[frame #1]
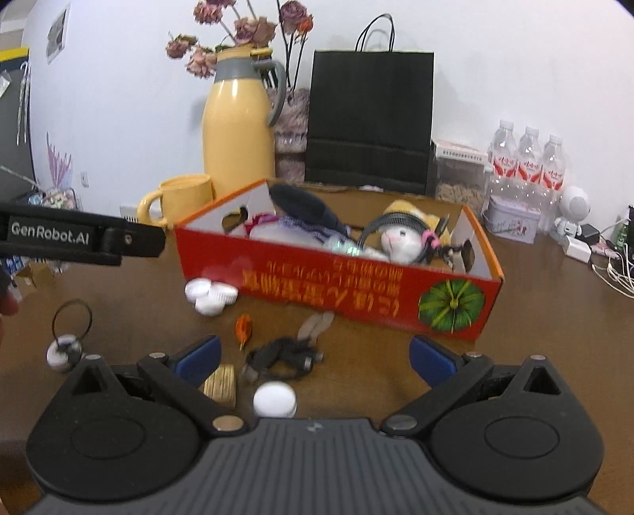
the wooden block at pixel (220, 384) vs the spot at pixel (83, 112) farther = The spot at pixel (83, 112).
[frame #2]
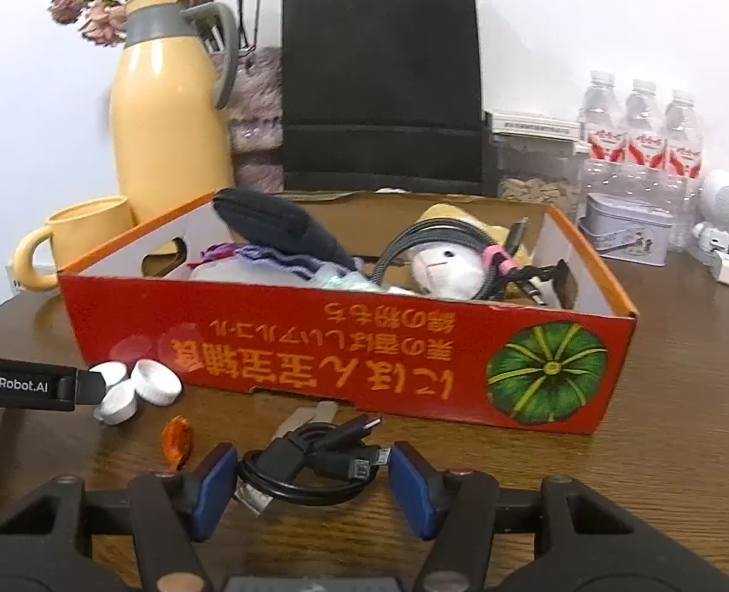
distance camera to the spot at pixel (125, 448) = 19.9 cm.
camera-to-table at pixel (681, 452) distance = 19.3 cm.
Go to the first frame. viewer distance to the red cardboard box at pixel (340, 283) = 25.5 cm.
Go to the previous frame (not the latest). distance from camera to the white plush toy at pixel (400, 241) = 30.6 cm.
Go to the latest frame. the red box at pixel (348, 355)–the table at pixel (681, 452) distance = 19.3 cm.
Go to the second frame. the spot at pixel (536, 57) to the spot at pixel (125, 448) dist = 63.5 cm.
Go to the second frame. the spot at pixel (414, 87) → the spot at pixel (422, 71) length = 2.2 cm.
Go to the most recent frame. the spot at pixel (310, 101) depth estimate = 53.6 cm.
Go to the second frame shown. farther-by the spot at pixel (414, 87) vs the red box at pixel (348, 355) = 27.7 cm.
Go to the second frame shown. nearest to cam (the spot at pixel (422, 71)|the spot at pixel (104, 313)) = The spot at pixel (104, 313).
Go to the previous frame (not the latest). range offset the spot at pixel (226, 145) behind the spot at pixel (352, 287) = 21.3 cm.
